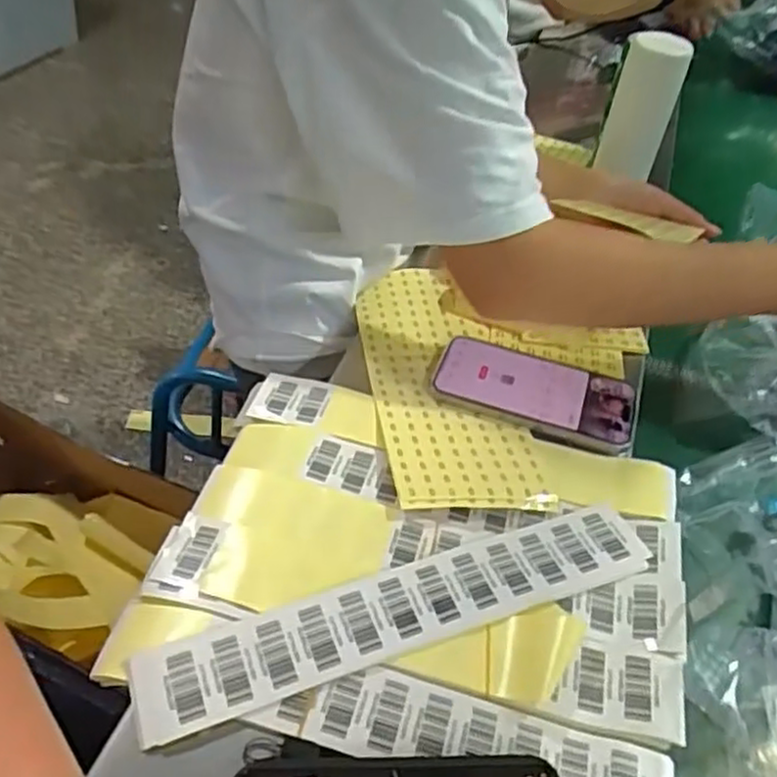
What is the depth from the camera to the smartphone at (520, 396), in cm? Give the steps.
Edges: (435, 366), (633, 423)
Physical size across the line of sight ~ 16.7 cm
Size in pixels = sqrt((633 - 435)**2 + (423 - 366)**2) = 206 px
Focal length ~ 720 px
Depth = focal length * physical size / size in pixels = 720 * 16.7 / 206 = 58.4 cm
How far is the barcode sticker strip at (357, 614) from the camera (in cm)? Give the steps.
Edges: (133, 706), (630, 526)
Physical size across the line of sight ~ 32.1 cm
Size in pixels = sqrt((630 - 133)**2 + (706 - 526)**2) = 529 px
Depth = focal length * physical size / size in pixels = 720 * 32.1 / 529 = 43.7 cm
